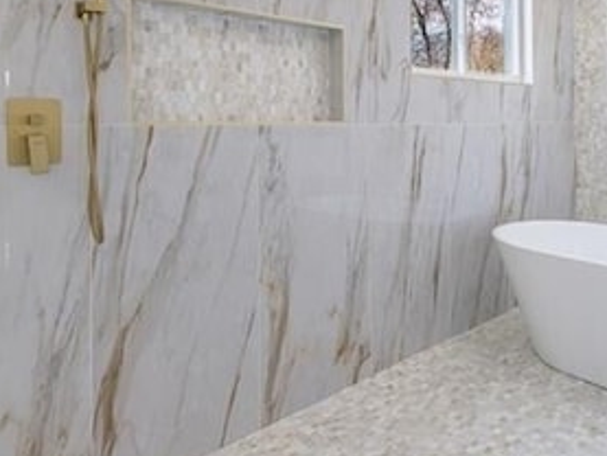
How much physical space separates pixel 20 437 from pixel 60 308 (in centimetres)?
33

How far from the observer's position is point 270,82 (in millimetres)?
1955

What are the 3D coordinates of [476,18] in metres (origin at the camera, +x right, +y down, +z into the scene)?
(0.95, -1.14, 2.77)

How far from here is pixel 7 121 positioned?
139 cm

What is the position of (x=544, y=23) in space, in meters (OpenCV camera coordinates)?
(1.43, -1.21, 3.00)

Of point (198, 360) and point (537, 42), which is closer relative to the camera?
point (198, 360)

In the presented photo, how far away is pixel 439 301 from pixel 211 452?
1238 mm

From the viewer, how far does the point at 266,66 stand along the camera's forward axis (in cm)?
194

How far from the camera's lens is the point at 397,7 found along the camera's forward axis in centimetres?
222

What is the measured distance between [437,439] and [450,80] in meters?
1.53

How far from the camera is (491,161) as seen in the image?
2792 millimetres

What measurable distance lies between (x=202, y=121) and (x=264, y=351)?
82cm

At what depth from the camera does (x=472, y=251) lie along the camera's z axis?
2.77 meters

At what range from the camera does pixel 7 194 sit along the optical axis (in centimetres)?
142

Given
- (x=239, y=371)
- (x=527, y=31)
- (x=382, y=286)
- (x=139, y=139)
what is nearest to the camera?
(x=139, y=139)

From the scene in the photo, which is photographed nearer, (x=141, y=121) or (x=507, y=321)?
(x=141, y=121)

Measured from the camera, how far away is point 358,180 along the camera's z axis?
220 cm

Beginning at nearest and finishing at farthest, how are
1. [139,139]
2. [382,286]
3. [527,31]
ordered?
[139,139] < [382,286] < [527,31]

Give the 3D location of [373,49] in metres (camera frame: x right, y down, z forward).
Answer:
(0.30, -0.75, 2.17)

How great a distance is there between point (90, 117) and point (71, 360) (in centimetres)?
66

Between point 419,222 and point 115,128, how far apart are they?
55.9 inches

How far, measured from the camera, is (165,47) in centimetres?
168
